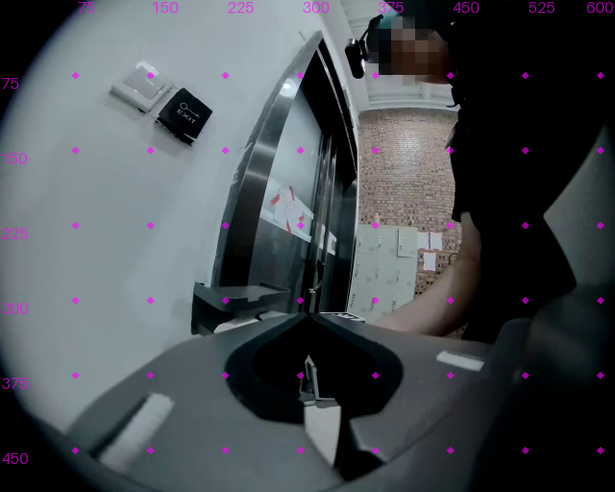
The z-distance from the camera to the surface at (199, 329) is 26.1 cm.
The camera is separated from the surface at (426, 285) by 174.7 cm.
